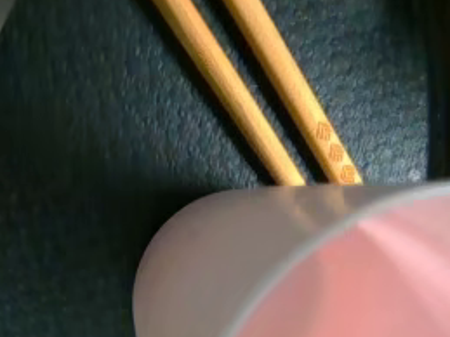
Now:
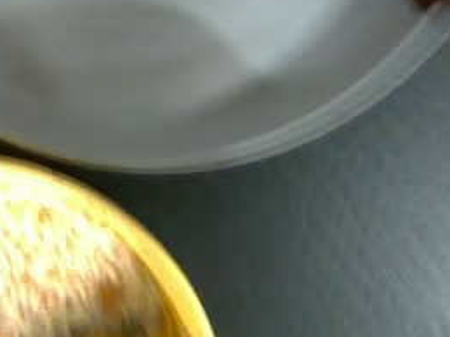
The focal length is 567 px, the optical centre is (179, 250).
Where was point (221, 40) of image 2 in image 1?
out of view
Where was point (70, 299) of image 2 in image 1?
out of view
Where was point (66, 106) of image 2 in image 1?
out of view
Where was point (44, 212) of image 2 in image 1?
out of view
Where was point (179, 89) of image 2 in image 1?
out of view
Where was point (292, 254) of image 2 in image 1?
out of view
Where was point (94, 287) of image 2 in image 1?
out of view
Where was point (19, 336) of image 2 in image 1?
out of view
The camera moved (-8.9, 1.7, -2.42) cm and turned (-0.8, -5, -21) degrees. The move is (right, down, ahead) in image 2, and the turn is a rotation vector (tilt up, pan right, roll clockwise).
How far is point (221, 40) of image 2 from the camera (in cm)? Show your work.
In image 1: out of view, so can't triangulate
Depth ≈ 15.9 cm
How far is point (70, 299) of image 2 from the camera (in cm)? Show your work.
In image 1: out of view, so can't triangulate
Depth ≈ 15.6 cm
